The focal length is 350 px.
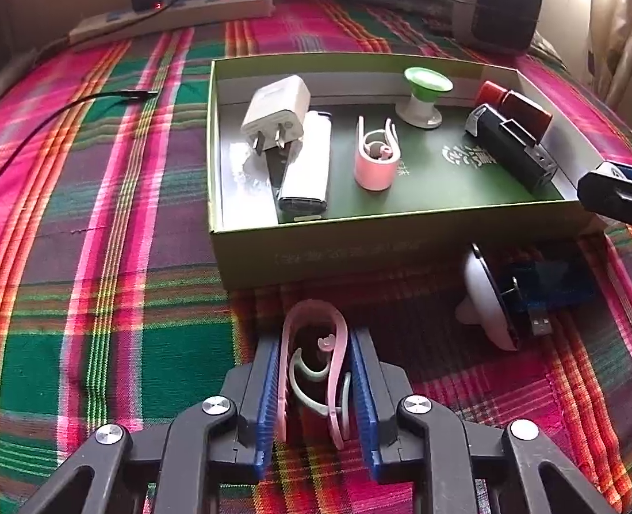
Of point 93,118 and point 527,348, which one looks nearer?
point 527,348

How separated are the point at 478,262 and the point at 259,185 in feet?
0.364

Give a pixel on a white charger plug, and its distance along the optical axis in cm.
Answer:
(274, 107), 17.4 cm

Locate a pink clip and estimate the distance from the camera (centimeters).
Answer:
(312, 360), 12.0 centimeters

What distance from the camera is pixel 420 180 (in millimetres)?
188

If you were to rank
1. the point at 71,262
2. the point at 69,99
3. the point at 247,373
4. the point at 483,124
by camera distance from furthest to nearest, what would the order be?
1. the point at 69,99
2. the point at 483,124
3. the point at 71,262
4. the point at 247,373

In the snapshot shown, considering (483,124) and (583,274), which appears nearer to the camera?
(583,274)

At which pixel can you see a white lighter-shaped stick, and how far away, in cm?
[307,165], 17.2 cm

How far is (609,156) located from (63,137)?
0.475m

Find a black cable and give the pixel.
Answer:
(7, 160)

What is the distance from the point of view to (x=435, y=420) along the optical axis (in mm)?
73

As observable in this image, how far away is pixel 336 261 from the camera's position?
0.137m

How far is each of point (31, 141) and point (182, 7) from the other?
0.248 m

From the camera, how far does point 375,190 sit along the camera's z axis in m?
0.178

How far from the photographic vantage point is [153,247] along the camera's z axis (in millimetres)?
152

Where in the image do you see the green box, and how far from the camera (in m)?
[341,246], 0.130 m

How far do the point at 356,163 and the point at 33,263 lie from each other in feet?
0.585

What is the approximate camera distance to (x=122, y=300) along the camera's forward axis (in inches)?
5.32

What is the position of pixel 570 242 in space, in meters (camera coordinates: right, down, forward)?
(0.154, -0.008, 0.174)

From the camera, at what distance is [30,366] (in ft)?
0.365

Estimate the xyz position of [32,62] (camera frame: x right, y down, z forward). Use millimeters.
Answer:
(-380, -257, 305)

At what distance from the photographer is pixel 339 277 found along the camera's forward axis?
0.149 meters

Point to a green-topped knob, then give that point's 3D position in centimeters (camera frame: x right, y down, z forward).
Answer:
[425,96], at (7.1, -10.3, 20.5)
